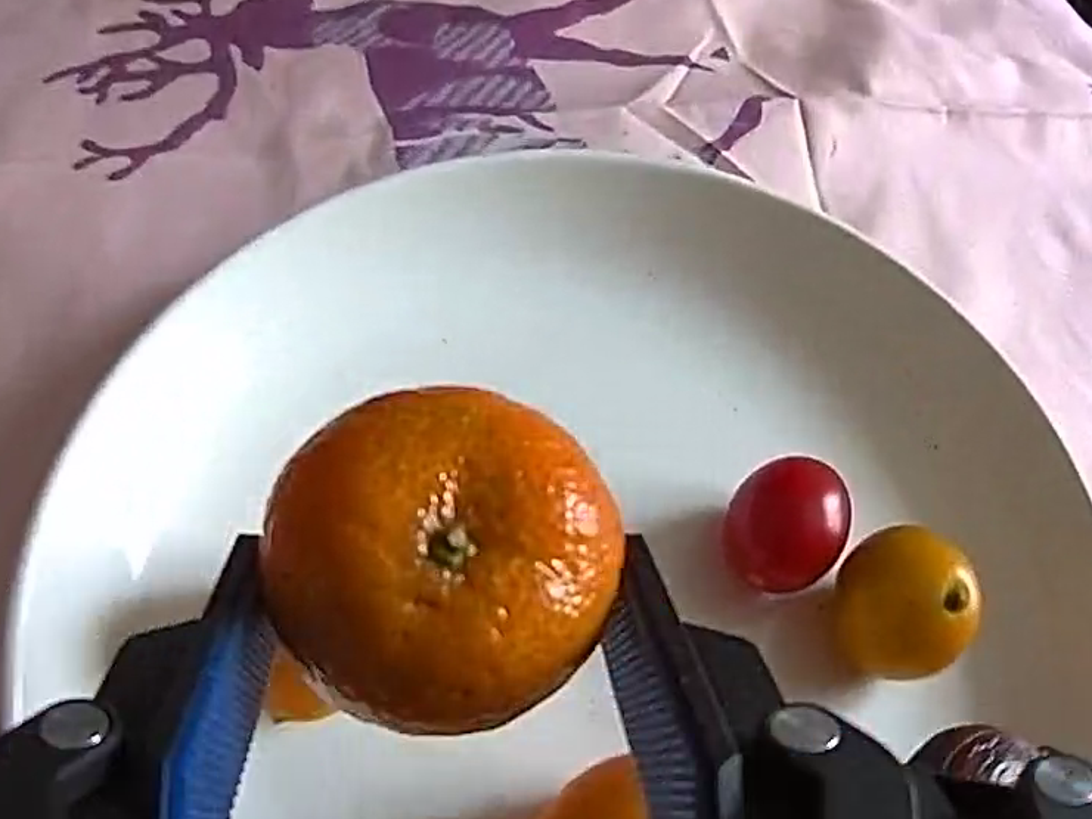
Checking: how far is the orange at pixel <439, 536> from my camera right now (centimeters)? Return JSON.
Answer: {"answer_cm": 9.9}
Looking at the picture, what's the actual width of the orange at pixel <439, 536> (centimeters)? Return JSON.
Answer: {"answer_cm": 4.3}
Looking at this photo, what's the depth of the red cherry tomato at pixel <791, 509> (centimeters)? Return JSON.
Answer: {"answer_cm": 18.6}
